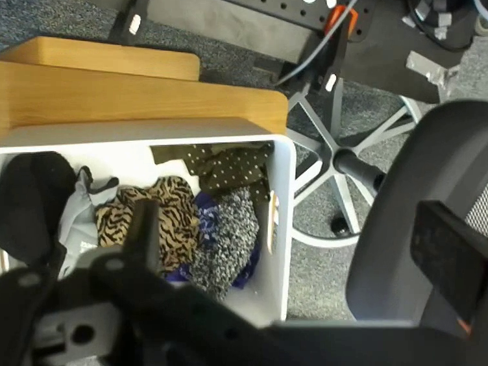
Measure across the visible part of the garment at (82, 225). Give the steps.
Physical size ≈ 5.5 cm
Edge pixels: (61, 217), (96, 230)
Size in the image = √((96 - 61)² + (230 - 217)²) = 37 px
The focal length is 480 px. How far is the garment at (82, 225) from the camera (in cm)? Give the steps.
Depth = focal length × physical size / size in the image = 480 × 5.5 / 37 = 71.4 cm
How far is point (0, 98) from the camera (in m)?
0.68
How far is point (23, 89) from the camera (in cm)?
68.2
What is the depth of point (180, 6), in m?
0.53
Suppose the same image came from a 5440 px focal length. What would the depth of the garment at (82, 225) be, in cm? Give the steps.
Depth = focal length × physical size / size in the image = 5440 × 5.5 / 37 = 808.6 cm
